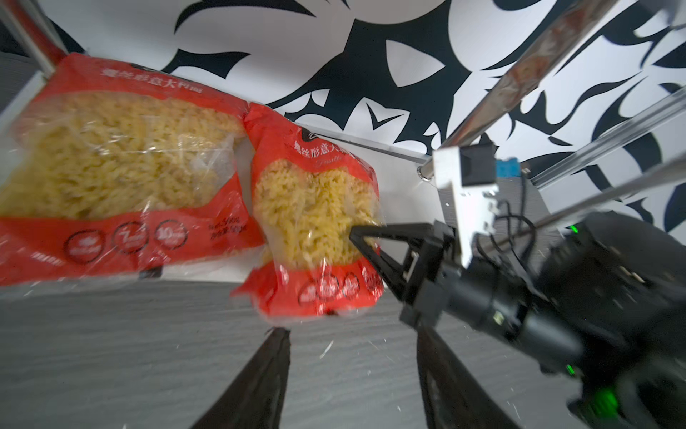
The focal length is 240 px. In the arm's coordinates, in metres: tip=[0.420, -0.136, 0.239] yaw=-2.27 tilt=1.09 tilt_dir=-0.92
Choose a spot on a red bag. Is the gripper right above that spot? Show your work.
Red bag: pixel (315, 186)
Spot straight below the gripper: (270, 363)
Offset right in the picture ≈ 0.003 m
Offset up in the picture ≈ 0.137 m
Picture right, in the arm's axes = (cos(yaw), sin(yaw)) = (cos(-2.27), sin(-2.27)) = (-0.644, -0.765)
Picture up, in the arm's axes = (-sin(yaw), cos(yaw)) = (0.765, -0.644)
Move = offset right * picture right + offset up * picture up = 0.003 * (-0.644, -0.765) + 0.137 * (0.765, -0.644) = (0.103, -0.091) m
New position = tip + move = (0.420, -0.136) + (0.103, -0.091) = (0.523, -0.227) m
Distance to move = sqrt(0.103^2 + (-0.091)^2) = 0.137 m
Lined up (within 0.02 m)? 0.137 >= 0.02, so no
